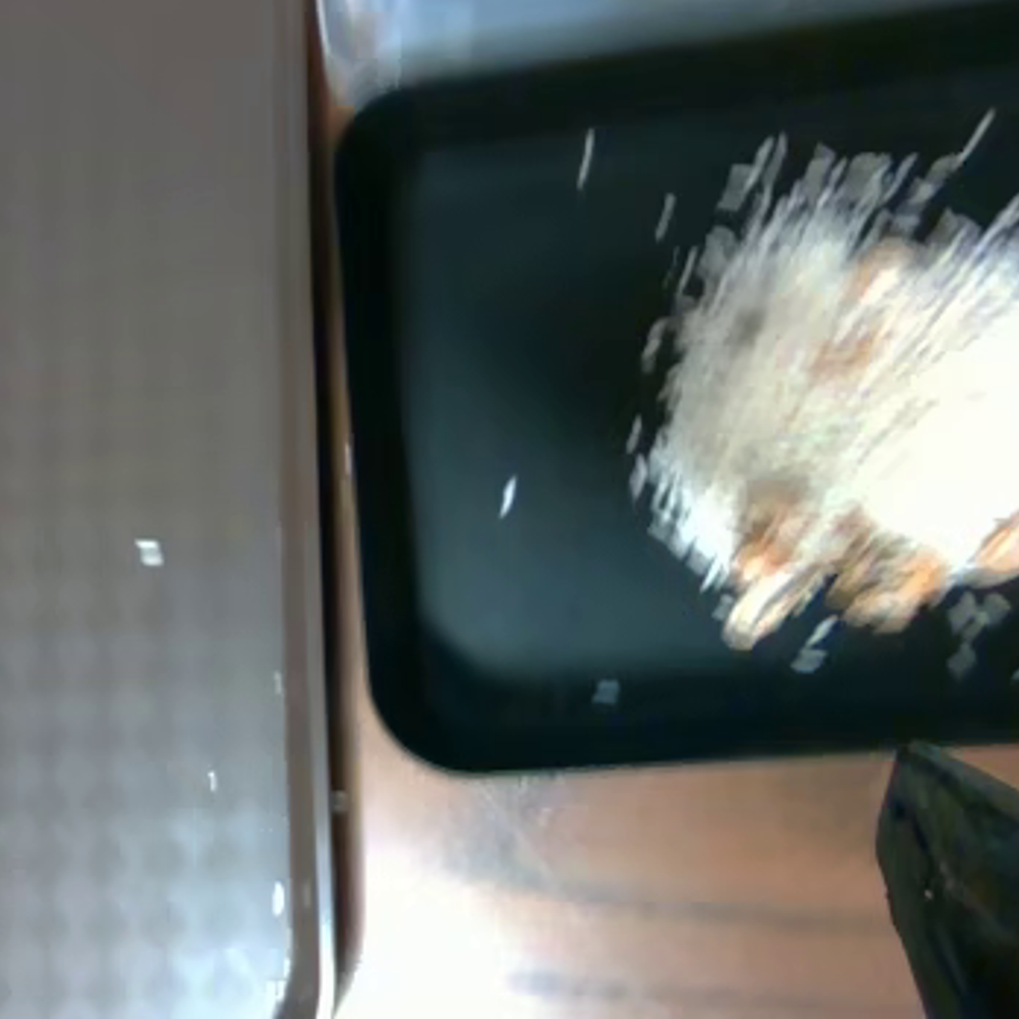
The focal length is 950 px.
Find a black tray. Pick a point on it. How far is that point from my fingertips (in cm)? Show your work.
Where the fingertips would meet: at (390, 837), depth ~ 9.5 cm
Black tray: at (554, 663), depth ~ 26.5 cm
Ahead = object depth - fingertip depth = 26.5 - 9.5 = 17.0 cm
Right of the fingertips ~ 4.6 cm
Down from the fingertips ~ 1.4 cm
Total distance = sqrt(ahead**2 + right**2 + down**2) = sqrt(17.0**2 + 4.6**2 + 1.4**2) = 17.7 cm
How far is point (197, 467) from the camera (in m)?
0.286
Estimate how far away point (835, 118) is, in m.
0.272
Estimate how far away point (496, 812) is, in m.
0.264
